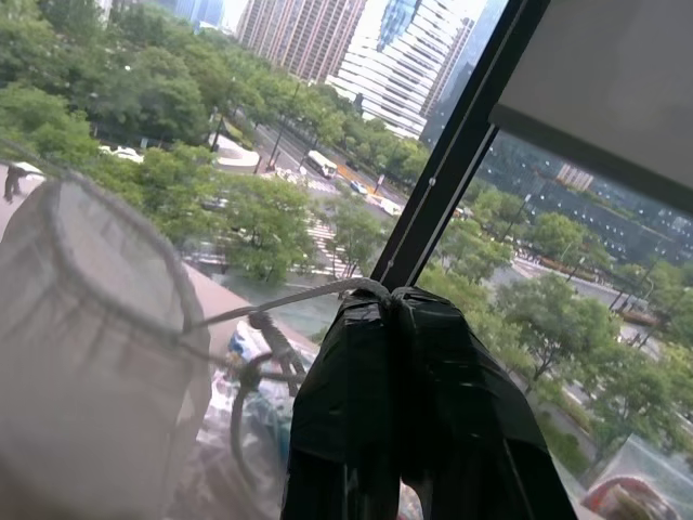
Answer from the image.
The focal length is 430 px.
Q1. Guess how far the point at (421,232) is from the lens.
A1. 64.9 cm.

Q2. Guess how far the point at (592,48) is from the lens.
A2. 47.3 cm.

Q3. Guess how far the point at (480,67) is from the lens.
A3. 52.9 cm.

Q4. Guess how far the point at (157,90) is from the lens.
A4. 87.0 cm.

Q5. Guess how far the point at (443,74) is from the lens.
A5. 73.7 cm.

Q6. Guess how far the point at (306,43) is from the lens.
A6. 83.3 cm.

